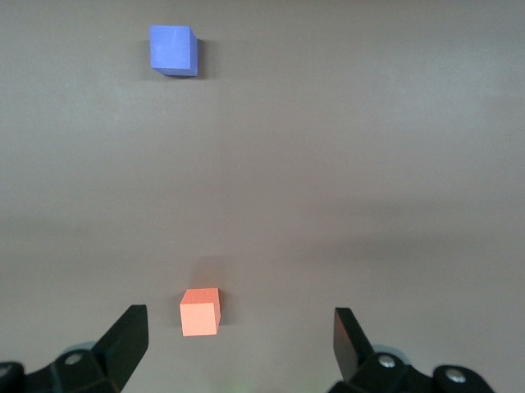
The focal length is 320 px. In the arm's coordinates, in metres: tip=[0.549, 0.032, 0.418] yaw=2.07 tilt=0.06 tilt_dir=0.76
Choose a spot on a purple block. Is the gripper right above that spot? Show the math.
Purple block: pixel (171, 49)
Spot straight below the gripper: (252, 191)
Offset right in the image ≈ -0.116 m
Offset up in the image ≈ 0.227 m
Image right, in the arm's axes = (cos(yaw), sin(yaw)) = (cos(2.07), sin(2.07)) = (-0.479, 0.878)
Image up, in the arm's axes = (-sin(yaw), cos(yaw)) = (-0.878, -0.479)
Move = offset right * image right + offset up * image up = -0.116 * (-0.479, 0.878) + 0.227 * (-0.878, -0.479) = (-0.144, -0.211) m
Goal = tip + move = (0.549, 0.032) + (-0.144, -0.211) = (0.405, -0.179) m
Distance to move = sqrt((-0.144)^2 + (-0.211)^2) = 0.255 m
Lined up (within 0.02 m)? 0.255 >= 0.02, so no
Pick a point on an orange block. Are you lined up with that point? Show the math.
Orange block: pixel (199, 313)
Spot straight below the gripper: (252, 191)
Offset right in the image ≈ -0.098 m
Offset up in the image ≈ -0.209 m
Image right, in the arm's axes = (cos(yaw), sin(yaw)) = (cos(2.07), sin(2.07)) = (-0.479, 0.878)
Image up, in the arm's axes = (-sin(yaw), cos(yaw)) = (-0.878, -0.479)
Move = offset right * image right + offset up * image up = -0.098 * (-0.479, 0.878) + (-0.209) * (-0.878, -0.479) = (0.230, 0.014) m
Goal = tip + move = (0.549, 0.032) + (0.230, 0.014) = (0.779, 0.046) m
Distance to move = sqrt(0.230^2 + 0.014^2) = 0.230 m
Lined up (within 0.02 m)? 0.230 >= 0.02, so no
